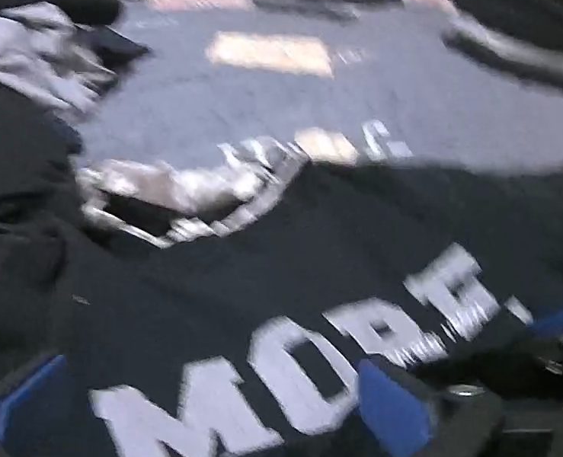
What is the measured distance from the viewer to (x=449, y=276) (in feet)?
1.209

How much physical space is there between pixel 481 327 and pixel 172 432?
0.195 meters

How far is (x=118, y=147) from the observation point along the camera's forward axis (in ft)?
1.791

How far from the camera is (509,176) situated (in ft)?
1.608

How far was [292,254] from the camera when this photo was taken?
38.3cm

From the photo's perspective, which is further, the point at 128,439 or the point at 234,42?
the point at 234,42

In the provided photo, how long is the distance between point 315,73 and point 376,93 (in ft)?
0.375

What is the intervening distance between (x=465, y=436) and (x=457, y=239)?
0.316 meters

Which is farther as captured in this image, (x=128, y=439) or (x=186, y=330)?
(x=186, y=330)

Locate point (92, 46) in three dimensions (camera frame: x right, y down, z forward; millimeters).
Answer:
(-273, -270, 777)

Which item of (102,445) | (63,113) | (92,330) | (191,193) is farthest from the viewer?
(63,113)

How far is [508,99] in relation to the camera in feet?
2.427

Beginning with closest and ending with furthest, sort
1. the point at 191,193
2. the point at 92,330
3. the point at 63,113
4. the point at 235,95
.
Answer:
1. the point at 92,330
2. the point at 191,193
3. the point at 63,113
4. the point at 235,95

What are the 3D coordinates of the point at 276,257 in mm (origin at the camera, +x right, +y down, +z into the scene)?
(-3, 19, 378)

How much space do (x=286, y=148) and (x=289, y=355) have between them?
0.298m

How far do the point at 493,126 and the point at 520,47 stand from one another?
278mm

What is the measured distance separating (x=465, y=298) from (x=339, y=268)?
0.086 m

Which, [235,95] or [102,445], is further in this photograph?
[235,95]

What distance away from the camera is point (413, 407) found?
0.109 m

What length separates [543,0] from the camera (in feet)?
2.442

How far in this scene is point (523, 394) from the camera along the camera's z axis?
0.214 meters

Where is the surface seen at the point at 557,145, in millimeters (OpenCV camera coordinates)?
(326, -95, 610)

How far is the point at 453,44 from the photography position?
98.8cm
